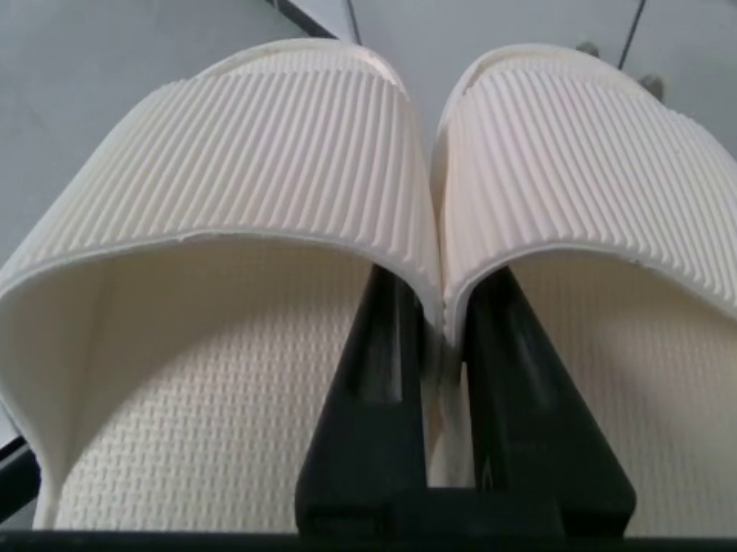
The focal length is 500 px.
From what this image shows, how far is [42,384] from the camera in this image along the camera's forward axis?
122mm

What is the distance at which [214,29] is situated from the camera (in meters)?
1.461

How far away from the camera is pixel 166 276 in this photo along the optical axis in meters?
0.140

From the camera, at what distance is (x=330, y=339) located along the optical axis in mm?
136

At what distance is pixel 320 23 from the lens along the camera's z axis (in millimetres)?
1289

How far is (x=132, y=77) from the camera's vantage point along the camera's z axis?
1.471 meters

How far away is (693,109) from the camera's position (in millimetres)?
258

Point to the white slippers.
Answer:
(419,262)

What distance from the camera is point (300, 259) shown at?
0.147 m
